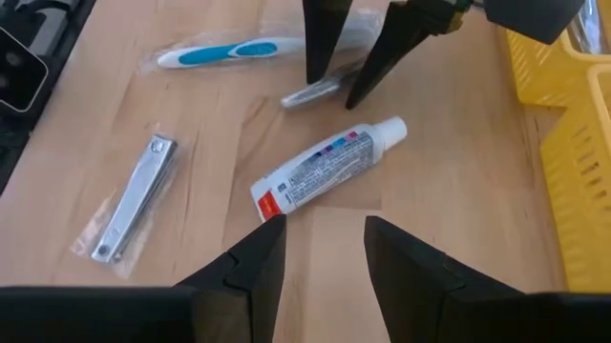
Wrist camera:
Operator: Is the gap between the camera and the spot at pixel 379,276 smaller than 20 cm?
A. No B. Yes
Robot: B.
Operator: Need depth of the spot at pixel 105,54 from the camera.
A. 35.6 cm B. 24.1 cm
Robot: B.
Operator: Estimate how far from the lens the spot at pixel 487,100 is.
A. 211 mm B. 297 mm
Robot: A.
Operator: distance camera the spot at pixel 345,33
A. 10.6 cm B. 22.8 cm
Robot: B.
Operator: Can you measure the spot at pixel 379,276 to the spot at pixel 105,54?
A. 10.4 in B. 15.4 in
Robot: A.
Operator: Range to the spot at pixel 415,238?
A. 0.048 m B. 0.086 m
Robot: B.
